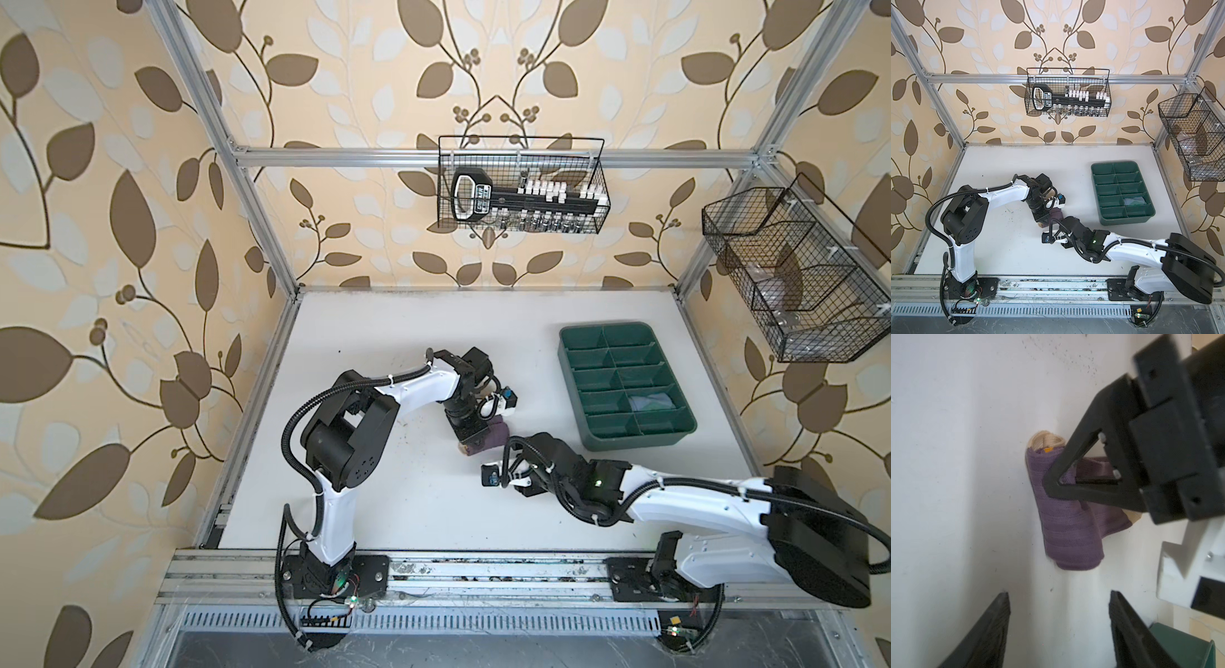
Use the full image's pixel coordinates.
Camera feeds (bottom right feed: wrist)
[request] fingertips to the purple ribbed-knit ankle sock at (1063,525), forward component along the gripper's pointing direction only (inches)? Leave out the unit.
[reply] 2.5
